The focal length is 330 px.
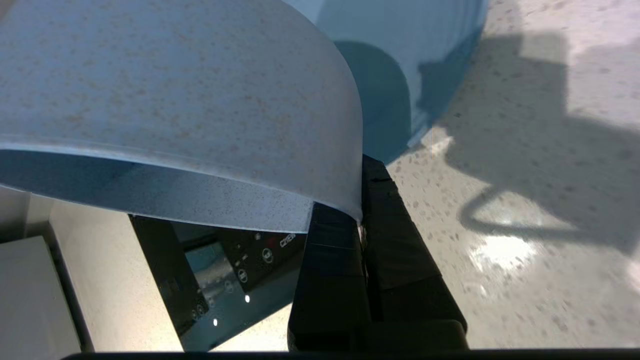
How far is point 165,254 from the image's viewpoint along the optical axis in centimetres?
43.3
